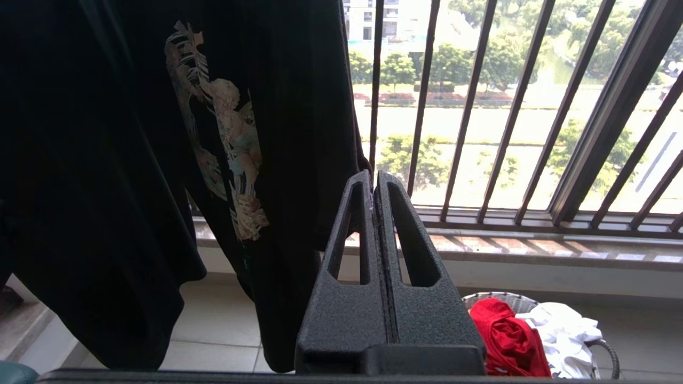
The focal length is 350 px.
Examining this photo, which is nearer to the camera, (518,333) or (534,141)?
(518,333)

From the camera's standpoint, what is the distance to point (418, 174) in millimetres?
1137

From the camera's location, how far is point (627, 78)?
87.3 centimetres

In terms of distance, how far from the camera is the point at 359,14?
0.83 m

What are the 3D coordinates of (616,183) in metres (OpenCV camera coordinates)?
(0.850, -0.038, 1.057)

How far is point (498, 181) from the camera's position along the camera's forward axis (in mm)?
1126

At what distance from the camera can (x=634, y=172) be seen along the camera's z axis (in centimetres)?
105.9

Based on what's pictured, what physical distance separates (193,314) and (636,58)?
1557 mm

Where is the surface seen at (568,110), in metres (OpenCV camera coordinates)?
(0.629, -0.235, 0.949)

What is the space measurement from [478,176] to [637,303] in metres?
0.77

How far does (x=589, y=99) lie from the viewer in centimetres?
93.9

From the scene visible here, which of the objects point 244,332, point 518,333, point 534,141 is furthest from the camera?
point 244,332

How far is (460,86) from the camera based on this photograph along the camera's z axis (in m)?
0.93

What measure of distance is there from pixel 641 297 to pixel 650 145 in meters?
0.57

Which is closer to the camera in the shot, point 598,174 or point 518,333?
point 518,333

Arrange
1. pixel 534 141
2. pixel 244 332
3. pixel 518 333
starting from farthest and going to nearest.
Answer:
1. pixel 244 332
2. pixel 534 141
3. pixel 518 333

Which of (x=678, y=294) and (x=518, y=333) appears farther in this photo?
(x=678, y=294)

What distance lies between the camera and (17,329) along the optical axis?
95.2 centimetres

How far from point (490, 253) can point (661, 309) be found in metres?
0.72

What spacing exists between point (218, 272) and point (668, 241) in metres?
1.57

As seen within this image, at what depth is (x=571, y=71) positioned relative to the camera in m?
0.89

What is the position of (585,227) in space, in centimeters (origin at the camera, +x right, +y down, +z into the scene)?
(81.2, 10.6, 114.1)

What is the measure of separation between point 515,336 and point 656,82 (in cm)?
75.5
